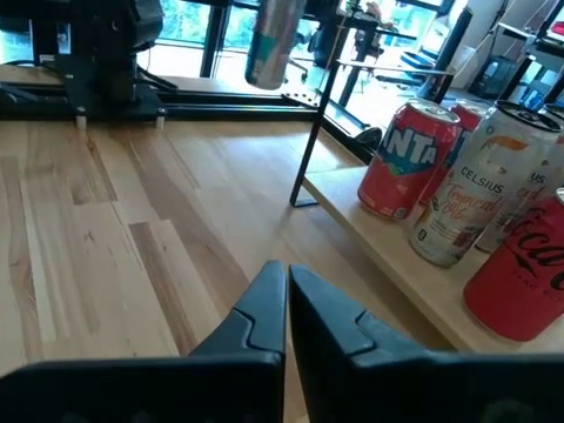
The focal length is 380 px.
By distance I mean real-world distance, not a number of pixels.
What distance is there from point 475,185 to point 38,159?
17.87 inches

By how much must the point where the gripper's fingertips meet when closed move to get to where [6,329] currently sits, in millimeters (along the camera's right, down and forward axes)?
(-200, 65, 148)

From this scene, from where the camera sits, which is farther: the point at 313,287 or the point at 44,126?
the point at 44,126

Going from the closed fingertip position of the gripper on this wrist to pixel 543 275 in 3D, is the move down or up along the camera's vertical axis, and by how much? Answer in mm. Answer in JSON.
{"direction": "down", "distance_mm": 29}

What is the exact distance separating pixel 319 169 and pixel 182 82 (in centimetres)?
32.5

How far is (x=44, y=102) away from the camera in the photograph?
47.3cm

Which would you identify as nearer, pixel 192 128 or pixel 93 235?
pixel 93 235

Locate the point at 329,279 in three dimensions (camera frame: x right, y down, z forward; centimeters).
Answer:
(4.9, 7.0, 40.3)

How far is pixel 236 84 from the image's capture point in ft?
2.591

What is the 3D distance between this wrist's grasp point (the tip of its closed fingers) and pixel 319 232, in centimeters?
35.6

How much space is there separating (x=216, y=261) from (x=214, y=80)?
52.1cm

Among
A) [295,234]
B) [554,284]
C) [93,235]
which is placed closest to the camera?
[554,284]

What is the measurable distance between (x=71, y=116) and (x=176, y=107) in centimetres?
15.3

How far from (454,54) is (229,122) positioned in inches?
188.05

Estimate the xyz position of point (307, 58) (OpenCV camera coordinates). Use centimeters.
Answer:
(23.3, -146.7, 367.8)

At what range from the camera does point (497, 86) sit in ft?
16.075

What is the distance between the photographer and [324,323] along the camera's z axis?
0.070m

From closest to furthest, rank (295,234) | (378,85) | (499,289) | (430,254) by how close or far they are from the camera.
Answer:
(499,289), (430,254), (295,234), (378,85)

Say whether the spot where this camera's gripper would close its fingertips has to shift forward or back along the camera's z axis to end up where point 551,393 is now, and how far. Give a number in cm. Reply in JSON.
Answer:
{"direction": "back", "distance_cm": 7.2}

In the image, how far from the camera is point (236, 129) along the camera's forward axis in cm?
62.0

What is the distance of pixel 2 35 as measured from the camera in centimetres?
213.9

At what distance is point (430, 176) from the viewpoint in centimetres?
40.0

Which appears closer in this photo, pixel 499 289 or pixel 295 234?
pixel 499 289

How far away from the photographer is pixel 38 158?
1.372 ft

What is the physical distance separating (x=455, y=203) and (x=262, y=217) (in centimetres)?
20.5

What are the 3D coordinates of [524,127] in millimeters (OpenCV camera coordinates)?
(189, -66, 310)

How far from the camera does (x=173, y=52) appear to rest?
10.553 feet
